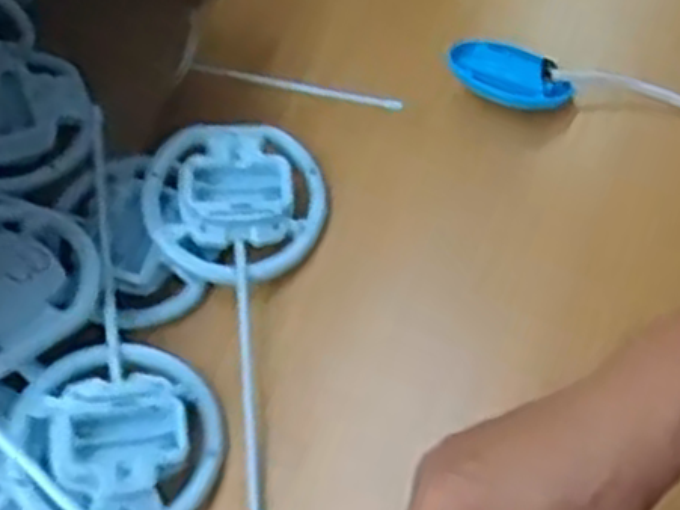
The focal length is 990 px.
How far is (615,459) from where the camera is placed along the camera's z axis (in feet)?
1.066

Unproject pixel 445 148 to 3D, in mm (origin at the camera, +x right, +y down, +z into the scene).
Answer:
(69, -70, 651)

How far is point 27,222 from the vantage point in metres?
0.611

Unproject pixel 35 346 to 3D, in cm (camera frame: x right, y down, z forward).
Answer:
(-15.8, 4.6, 58.5)

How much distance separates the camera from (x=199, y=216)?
0.598m

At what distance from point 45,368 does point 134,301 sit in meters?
0.067

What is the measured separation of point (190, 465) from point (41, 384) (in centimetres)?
8.8

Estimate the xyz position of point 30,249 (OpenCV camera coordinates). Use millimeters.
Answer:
(-168, -6, 603)

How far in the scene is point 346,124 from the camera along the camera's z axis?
0.661 m

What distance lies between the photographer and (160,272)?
628mm

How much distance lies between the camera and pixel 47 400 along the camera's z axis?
0.564 metres

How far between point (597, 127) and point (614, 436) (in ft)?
1.109

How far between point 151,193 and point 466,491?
1.119ft

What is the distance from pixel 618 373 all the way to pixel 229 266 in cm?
30.9

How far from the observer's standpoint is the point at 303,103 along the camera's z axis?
26.16 inches

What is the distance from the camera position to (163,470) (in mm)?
561

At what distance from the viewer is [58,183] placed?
652 millimetres
